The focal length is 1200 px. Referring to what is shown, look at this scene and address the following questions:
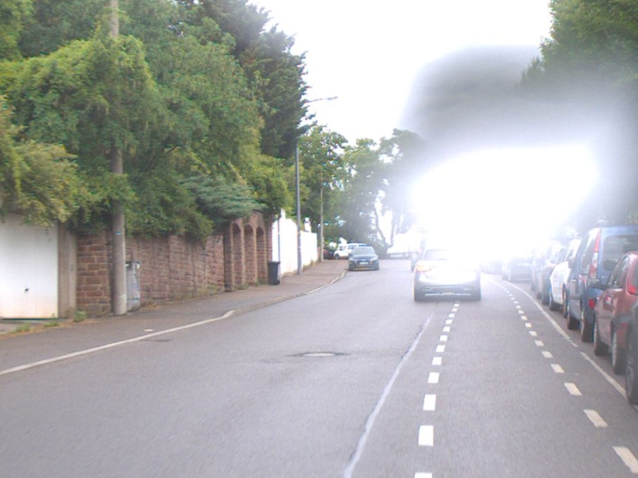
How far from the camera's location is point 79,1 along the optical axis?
3454cm

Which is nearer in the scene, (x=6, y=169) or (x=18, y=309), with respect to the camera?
(x=6, y=169)

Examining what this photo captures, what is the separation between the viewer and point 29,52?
32787 millimetres

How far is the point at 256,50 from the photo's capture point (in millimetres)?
56770

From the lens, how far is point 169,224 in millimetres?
30739

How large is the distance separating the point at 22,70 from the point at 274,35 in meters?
35.4

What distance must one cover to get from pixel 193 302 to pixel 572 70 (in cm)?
1333

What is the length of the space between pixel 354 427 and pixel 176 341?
10233mm

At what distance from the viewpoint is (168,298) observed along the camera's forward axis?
3224 cm

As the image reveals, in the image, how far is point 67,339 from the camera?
2048 cm

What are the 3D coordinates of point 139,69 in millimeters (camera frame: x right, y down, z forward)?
(-4046, -3652, 27195)

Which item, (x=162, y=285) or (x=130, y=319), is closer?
(x=130, y=319)

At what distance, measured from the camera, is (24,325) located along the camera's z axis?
2368 cm

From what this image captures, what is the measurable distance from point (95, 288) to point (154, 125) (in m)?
3.98

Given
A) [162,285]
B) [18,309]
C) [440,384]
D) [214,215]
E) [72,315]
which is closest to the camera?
[440,384]

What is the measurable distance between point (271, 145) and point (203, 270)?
21194mm

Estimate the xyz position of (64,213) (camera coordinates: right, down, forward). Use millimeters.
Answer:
(-5220, -499, 24938)

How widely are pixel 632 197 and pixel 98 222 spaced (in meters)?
15.2

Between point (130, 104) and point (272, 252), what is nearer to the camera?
point (130, 104)

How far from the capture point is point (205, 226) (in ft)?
115

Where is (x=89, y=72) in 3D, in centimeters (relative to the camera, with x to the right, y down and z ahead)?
(-500, -346, 2636)

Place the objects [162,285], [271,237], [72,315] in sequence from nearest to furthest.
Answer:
[72,315] < [162,285] < [271,237]

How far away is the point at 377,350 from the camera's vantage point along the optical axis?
1682 cm
